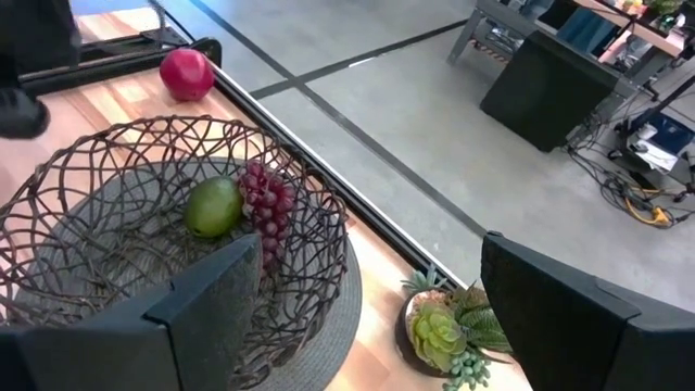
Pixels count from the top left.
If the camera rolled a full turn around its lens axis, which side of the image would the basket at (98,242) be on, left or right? Left
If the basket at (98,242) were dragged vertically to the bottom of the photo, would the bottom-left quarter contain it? Yes
